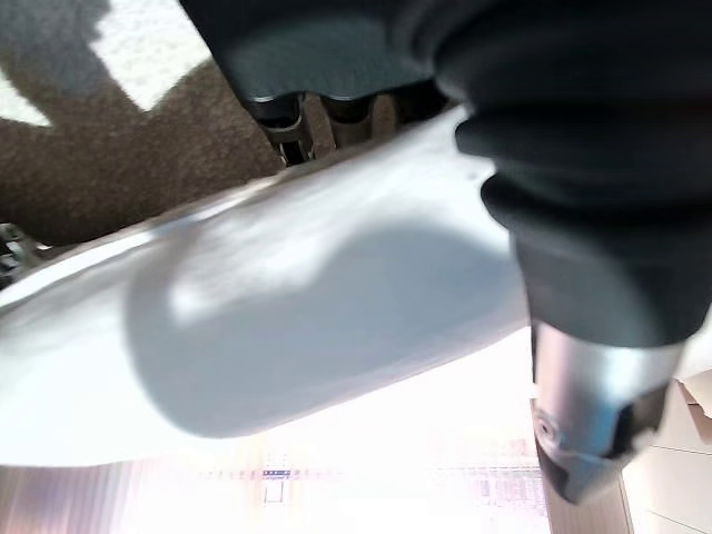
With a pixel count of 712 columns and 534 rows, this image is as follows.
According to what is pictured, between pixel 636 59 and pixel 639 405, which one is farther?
pixel 639 405

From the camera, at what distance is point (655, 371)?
0.210 feet

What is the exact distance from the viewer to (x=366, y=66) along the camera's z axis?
72 millimetres

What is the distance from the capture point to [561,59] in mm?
45

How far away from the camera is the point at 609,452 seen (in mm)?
77

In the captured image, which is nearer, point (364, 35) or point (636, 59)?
point (636, 59)

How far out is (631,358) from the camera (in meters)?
0.063

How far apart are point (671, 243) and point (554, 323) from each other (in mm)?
24

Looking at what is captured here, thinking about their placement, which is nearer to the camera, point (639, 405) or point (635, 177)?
point (635, 177)

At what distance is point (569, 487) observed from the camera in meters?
0.088

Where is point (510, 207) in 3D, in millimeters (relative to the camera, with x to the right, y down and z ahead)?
(27, -14, 63)

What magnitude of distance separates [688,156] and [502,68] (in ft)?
0.089

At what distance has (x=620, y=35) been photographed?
0.041 metres

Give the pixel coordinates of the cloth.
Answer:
(310,300)

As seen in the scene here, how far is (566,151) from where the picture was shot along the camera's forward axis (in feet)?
0.164

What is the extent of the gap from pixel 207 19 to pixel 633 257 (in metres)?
0.088

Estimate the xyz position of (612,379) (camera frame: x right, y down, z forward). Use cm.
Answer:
(4.8, 1.8, 6.7)

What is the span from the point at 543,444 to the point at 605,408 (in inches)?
0.84
